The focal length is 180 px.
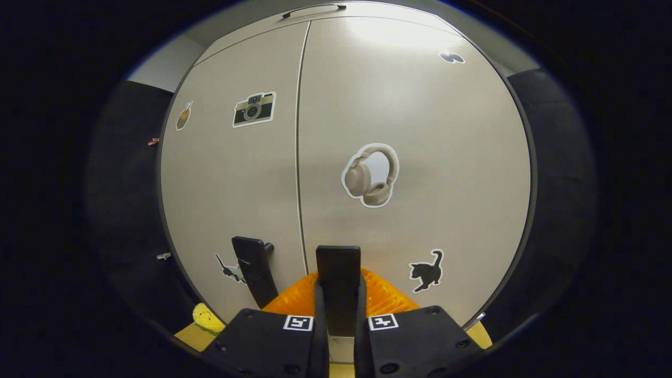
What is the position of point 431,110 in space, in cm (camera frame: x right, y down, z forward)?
(8.1, -7.6, 11.5)

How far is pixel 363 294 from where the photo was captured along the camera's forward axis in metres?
0.084

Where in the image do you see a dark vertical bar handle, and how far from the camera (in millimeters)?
(338, 287), 101 millimeters

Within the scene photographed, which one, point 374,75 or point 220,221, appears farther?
point 220,221

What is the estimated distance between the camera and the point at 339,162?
0.132m

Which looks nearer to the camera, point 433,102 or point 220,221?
point 433,102

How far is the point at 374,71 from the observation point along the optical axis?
11.8cm

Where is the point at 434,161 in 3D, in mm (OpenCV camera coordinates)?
(79, -26, 120)

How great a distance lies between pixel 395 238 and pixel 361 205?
4.3cm

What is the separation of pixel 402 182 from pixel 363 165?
0.110 feet

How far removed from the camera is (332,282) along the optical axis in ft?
0.336

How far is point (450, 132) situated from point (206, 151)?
0.815 ft

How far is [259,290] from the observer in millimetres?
124

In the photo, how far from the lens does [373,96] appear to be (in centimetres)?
12.1

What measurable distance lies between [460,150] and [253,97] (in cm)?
20.2

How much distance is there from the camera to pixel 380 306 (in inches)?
2.70

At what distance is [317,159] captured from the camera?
0.439 feet
